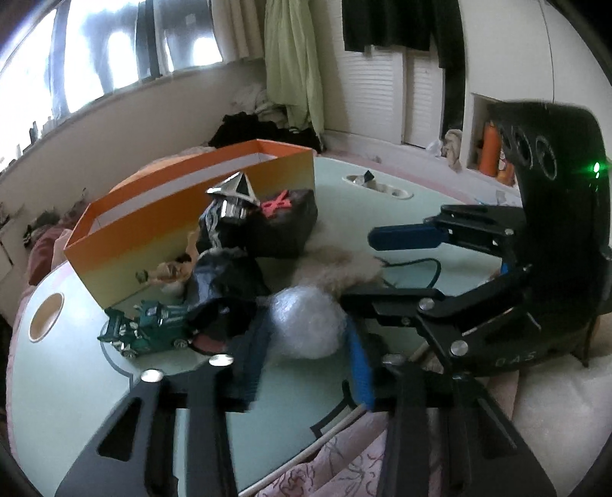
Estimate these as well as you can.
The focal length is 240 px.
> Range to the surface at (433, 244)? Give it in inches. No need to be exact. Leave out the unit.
6
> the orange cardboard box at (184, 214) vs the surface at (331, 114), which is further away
surface at (331, 114)
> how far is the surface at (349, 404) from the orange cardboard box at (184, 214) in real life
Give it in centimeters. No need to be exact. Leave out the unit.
17
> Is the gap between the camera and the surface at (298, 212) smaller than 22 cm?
Yes.
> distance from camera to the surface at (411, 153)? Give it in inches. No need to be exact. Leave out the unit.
34
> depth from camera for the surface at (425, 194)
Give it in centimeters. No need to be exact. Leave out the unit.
28
